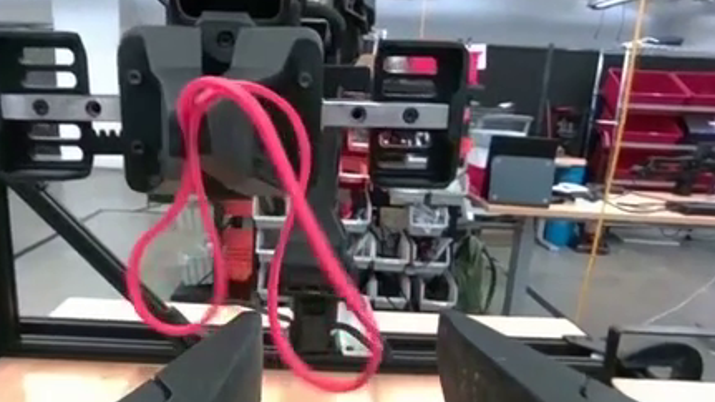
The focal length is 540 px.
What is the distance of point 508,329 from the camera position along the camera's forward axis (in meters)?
0.72

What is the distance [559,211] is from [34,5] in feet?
14.79

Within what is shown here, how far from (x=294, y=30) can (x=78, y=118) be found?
0.09m

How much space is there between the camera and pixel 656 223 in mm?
2159

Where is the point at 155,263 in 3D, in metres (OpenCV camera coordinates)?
(-1.197, 0.366, 3.045)

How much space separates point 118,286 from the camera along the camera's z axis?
559 millimetres

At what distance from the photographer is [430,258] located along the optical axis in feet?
7.39

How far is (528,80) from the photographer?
4456 millimetres

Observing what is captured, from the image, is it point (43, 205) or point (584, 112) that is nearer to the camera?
point (43, 205)

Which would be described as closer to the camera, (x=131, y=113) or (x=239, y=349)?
(x=239, y=349)

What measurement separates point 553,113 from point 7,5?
452.1 cm

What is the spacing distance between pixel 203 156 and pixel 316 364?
501mm

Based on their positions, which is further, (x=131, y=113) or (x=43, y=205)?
(x=43, y=205)

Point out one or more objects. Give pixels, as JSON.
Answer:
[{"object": "red rubber band", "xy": [309, 246]}]

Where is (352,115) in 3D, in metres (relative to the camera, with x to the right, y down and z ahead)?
(-0.003, -0.032, 0.208)

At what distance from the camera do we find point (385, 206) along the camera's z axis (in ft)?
7.32

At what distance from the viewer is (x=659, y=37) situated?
4.65 m

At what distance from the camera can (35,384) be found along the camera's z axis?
51.3 centimetres
